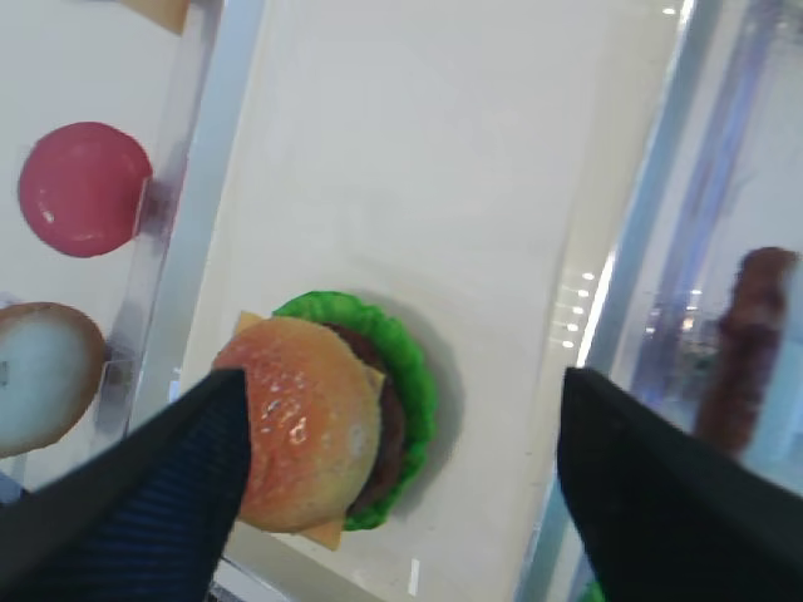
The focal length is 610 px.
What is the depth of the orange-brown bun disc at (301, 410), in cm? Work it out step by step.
Actual size ~ 8.8 cm
Edge pixels: (286, 318), (321, 522)
Size in pixels = sqrt((321 - 286)**2 + (522 - 318)**2) = 207 px
Depth = focal length * actual size / size in pixels = 610 * 8.8 / 207 = 25.9 cm
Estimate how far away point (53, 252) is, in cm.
46.5
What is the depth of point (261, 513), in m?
0.249
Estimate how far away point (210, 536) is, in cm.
10.1
